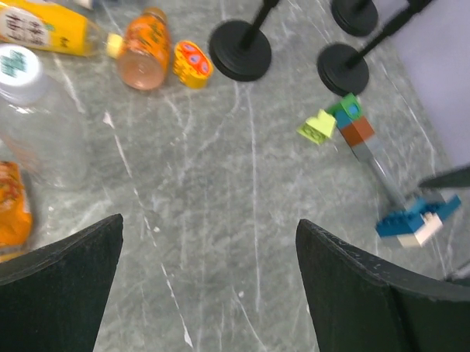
Prompt: If someone behind the camera can't find the yellow bottle at 41,25, should I say check to the right or left of the orange bottle at 143,56?
Response: Left

Prompt: An arrow in the image starts at the yellow bottle at 41,25 and ends at the orange bottle at 143,56. Ignoring vertical movement, which way does it point, right or left?
Response: Right

Prompt: If the yellow bottle at 41,25 and the white cap at 14,69 were towed in a line straight toward the camera, would the white cap at 14,69 be in front?
Response: Yes

Prompt: If the camera faces along -z, as in OpenGL, which would have the larger z coordinate, the white cap at 14,69 or the orange bottle at 143,56?
Response: The white cap

Prompt: Suppose the right side of the image were blacked out. Would the white cap at 14,69 be hidden?
Response: No

